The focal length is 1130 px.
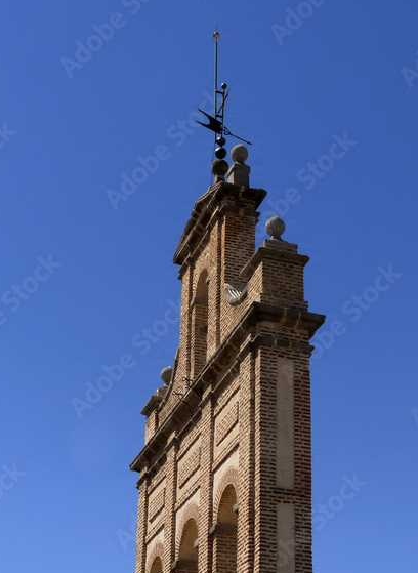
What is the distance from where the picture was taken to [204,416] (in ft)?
61.3

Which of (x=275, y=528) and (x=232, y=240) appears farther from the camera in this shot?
(x=232, y=240)

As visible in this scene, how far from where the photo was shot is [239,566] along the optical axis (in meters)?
15.5

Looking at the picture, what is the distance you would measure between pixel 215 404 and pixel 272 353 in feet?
7.79

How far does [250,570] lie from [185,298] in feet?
25.1

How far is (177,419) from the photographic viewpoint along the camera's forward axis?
20.4 metres

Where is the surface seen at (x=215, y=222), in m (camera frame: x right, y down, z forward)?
(0.12, -1.13, 20.30)

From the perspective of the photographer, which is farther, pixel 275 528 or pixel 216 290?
pixel 216 290

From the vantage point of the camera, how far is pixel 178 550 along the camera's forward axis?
1957 cm

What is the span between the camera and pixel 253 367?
644 inches

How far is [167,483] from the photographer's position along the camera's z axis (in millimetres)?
20758

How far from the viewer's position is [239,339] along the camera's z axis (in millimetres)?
17010

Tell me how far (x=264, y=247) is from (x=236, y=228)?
10.1ft

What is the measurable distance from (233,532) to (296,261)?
431cm

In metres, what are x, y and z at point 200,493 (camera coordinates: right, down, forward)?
(-0.15, 3.40, 18.45)

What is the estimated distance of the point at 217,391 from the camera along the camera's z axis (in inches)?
715

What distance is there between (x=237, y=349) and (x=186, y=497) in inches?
138

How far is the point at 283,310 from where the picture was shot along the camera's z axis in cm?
1639

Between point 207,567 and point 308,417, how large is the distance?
10.3ft

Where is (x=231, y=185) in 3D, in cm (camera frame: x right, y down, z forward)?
(38, -174, 1966)
